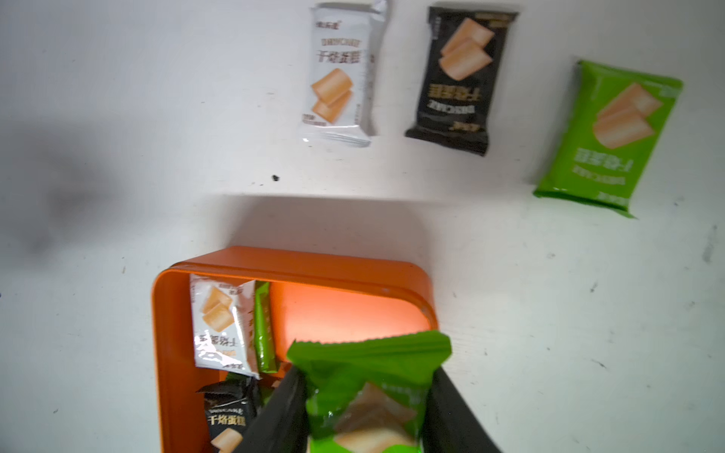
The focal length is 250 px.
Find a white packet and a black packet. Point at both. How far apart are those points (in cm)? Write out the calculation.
White packet: at (348, 27), depth ~ 16.7 cm
Black packet: at (469, 33), depth ~ 15.3 cm
Offset across the image ~ 7.5 cm
Depth offset = 16.7 - 15.3 = 1.4 cm
Distance = sqrt(offset across the image**2 + depth offset**2) = sqrt(7.5**2 + 1.4**2) = 7.6 cm
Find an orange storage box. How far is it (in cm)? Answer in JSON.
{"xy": [336, 307], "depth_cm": 20.3}
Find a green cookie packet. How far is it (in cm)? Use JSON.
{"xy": [368, 379], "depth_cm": 7.6}
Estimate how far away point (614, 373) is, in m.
0.17
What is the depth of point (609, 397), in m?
0.17
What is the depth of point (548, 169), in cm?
16.4
